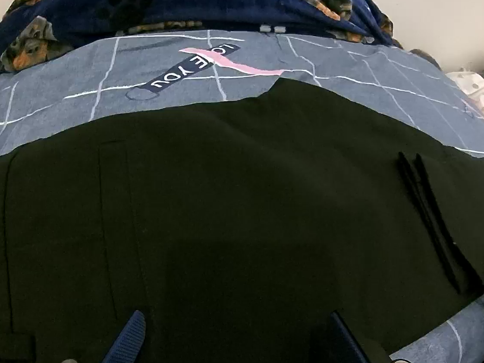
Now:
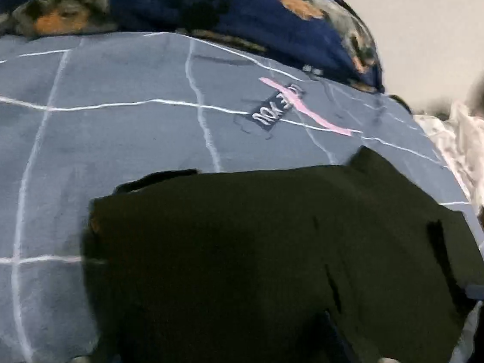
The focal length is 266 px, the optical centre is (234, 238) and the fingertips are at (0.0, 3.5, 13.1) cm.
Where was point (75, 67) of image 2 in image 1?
[22, 91]
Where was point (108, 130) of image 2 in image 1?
[26, 128]
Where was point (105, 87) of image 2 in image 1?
[39, 99]
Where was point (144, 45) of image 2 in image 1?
[73, 57]
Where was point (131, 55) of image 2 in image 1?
[63, 69]
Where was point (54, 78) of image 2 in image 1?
[8, 102]
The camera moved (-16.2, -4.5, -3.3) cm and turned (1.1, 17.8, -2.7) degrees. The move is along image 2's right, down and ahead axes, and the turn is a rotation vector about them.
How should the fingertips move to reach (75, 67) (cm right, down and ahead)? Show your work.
In image 1: (22, 91)
Lens distortion: too large to triangulate
Depth by eye: about 15.4 cm
Right of the camera: about -13.0 cm
Down from the camera: about -13.9 cm
From the fingertips = (right, down, depth) - fingertips = (-13.0, -13.9, 15.4) - (0.0, 3.5, 13.1) = (-13.0, -17.4, 2.3) cm
Would closing now pinch that exact spot? no
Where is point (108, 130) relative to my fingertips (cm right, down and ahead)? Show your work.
In image 1: (26, 128)
Lens distortion: too large to triangulate
Depth by eye: about 15.2 cm
Right of the camera: about -8.4 cm
Down from the camera: about -7.2 cm
From the fingertips = (right, down, depth) - fingertips = (-8.4, -7.2, 15.2) - (0.0, 3.5, 13.1) = (-8.4, -10.7, 2.1) cm
Would closing now pinch that exact spot? no
